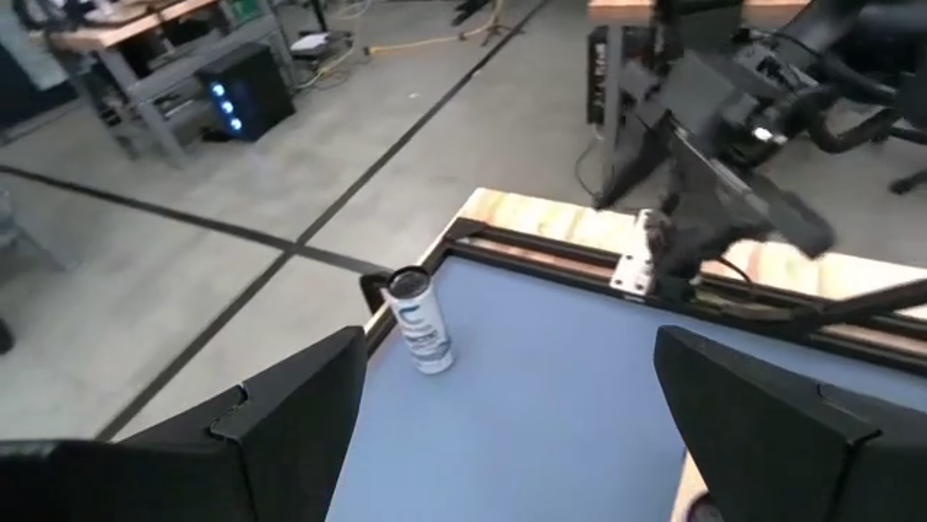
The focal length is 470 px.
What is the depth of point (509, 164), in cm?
249.8
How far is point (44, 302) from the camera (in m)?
2.259
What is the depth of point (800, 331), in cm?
58.4
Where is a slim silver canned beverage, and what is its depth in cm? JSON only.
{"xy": [410, 289], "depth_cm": 55.2}
